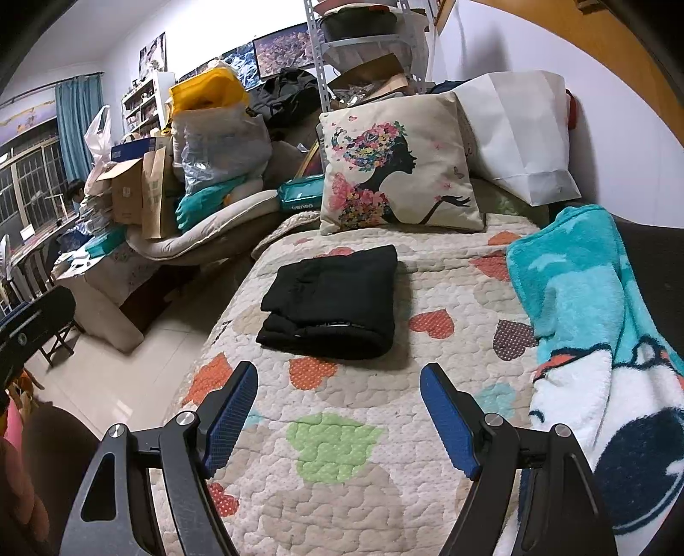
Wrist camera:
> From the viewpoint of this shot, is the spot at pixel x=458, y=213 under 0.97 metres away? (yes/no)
yes
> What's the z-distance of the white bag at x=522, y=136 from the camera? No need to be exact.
About 0.39 metres.
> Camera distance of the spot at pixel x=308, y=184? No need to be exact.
Looks like 0.72 metres.
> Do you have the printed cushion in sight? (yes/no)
yes
